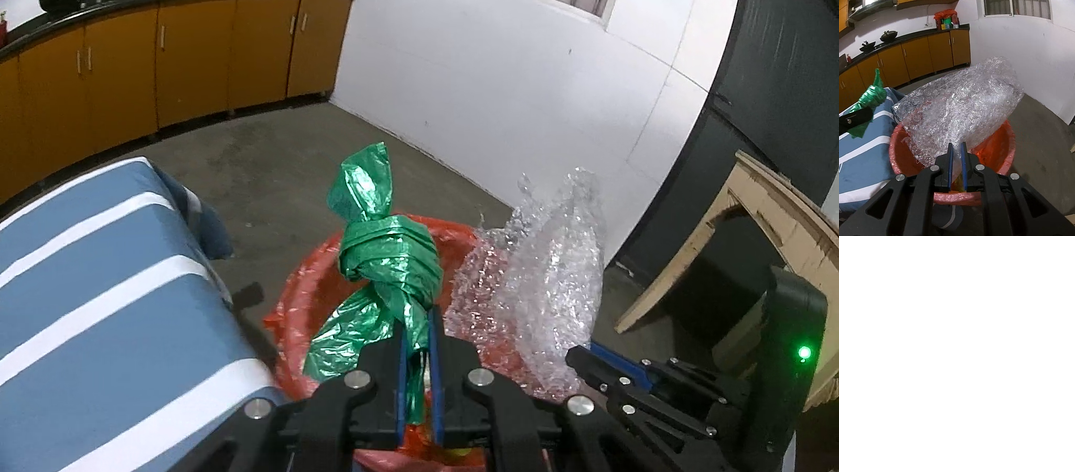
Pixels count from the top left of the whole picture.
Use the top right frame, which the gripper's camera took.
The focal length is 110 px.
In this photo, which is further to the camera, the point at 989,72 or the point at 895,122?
the point at 895,122

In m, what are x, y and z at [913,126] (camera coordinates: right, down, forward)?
(-0.054, 0.010, 0.131)

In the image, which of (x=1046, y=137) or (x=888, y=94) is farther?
(x=1046, y=137)

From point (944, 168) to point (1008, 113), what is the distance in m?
0.12

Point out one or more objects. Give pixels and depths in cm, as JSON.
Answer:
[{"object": "round red plastic-lined bin", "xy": [1004, 145], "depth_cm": 22.7}]

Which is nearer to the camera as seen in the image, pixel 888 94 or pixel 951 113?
pixel 951 113

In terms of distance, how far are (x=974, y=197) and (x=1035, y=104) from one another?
1.28m

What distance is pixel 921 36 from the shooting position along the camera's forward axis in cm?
127.3

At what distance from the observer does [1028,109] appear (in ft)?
3.24

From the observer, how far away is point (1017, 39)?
3.018 ft

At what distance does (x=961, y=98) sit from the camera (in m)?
0.14

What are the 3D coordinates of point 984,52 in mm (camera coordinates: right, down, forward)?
(436, -1039, 1510)

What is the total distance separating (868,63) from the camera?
108.6cm

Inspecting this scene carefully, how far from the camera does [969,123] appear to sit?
127mm

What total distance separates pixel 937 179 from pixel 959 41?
2.03 meters

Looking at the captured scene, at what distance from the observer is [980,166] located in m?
0.08

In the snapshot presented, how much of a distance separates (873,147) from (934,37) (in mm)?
1750

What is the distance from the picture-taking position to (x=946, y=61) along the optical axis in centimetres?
172.3
